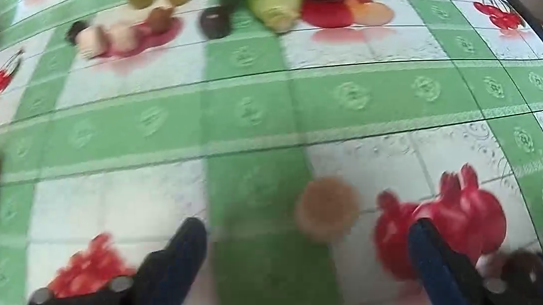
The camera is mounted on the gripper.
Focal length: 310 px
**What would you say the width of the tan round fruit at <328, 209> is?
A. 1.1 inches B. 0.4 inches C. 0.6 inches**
A.

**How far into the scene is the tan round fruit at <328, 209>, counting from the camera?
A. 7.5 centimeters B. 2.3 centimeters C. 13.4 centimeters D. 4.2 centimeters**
C.

